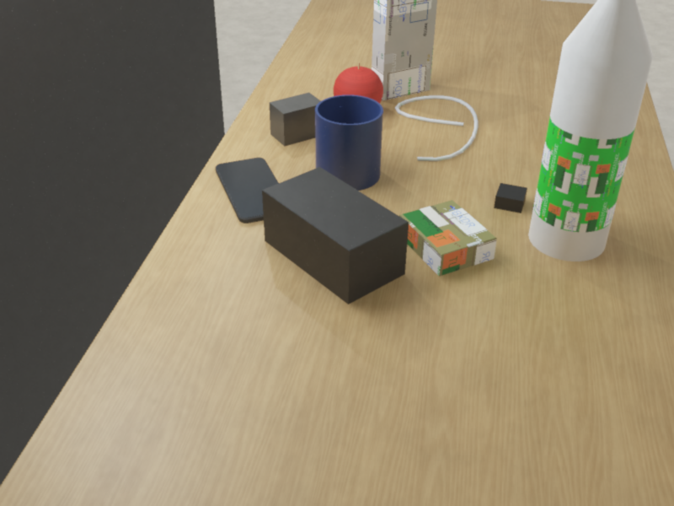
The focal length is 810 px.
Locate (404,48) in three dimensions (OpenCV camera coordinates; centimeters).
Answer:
(10.2, -30.8, 121.5)

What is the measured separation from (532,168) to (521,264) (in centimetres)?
22.3

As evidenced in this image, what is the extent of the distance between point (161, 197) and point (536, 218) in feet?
2.932

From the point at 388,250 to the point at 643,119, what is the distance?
0.573 metres

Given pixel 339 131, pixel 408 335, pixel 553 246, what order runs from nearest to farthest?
pixel 408 335, pixel 553 246, pixel 339 131

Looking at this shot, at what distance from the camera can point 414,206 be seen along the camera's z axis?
1.005 metres

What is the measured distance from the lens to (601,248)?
0.920 meters

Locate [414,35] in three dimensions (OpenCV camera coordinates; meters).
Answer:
(0.116, -0.325, 1.211)

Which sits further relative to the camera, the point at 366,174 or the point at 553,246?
the point at 366,174

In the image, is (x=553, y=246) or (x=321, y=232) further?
(x=553, y=246)

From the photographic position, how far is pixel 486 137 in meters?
1.154

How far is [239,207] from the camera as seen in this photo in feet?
3.231

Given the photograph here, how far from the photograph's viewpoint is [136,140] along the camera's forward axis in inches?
56.98

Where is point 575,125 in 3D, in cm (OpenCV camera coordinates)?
(24.4, -13.1, 82.6)

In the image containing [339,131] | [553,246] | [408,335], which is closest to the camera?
[408,335]

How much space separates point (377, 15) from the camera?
1192 millimetres

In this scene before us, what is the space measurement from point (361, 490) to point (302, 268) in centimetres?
30.2

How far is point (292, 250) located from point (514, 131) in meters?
0.445

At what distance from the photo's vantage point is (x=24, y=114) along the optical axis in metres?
1.077

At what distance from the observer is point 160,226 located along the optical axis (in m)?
1.615

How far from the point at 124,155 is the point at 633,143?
83.3cm

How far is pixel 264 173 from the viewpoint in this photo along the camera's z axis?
41.37 inches

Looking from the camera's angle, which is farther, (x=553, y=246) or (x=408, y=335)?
(x=553, y=246)
